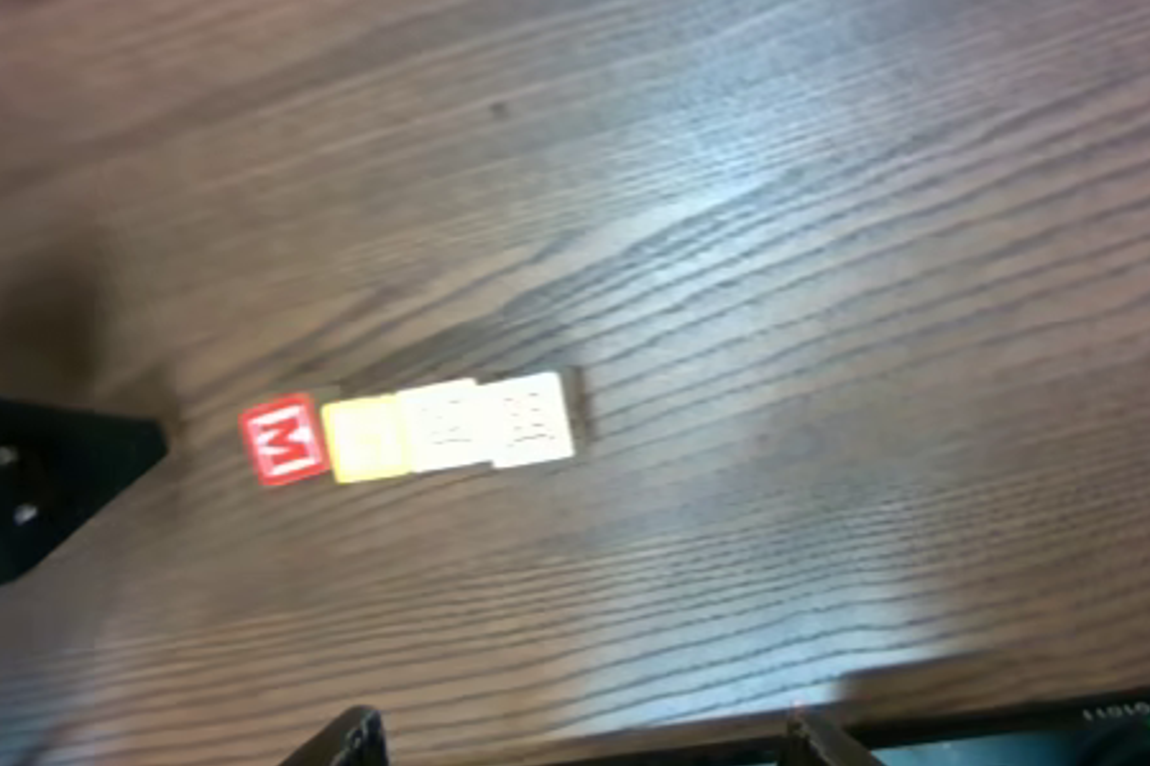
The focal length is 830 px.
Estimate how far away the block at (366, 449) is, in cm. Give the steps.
Physical span ~ 3.0 cm
Opposite edges: (358, 398), (372, 479)
Span in pixels = sqrt((372 - 358)**2 + (479 - 398)**2) = 82 px
Distance from the camera = focal length * physical span / span in pixels = 830 * 3.0 / 82 = 30.4 cm
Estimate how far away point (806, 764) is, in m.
0.083
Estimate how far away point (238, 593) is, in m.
0.364
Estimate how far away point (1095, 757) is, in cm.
24.6
